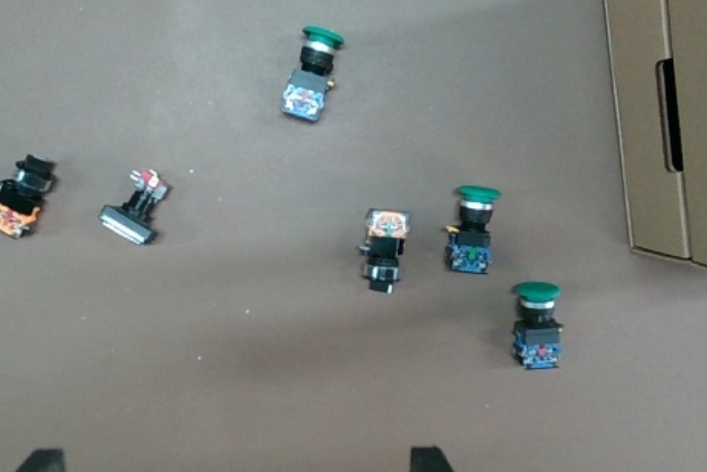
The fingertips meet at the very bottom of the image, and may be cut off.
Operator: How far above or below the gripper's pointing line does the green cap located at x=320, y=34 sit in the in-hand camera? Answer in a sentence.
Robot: In the eye-in-hand camera, the up/down gap between the gripper's aim and the green cap located at x=320, y=34 is 20.5 cm up.
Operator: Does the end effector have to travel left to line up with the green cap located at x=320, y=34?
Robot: Nope.
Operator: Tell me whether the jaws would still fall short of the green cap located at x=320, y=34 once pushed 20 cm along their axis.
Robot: Yep.
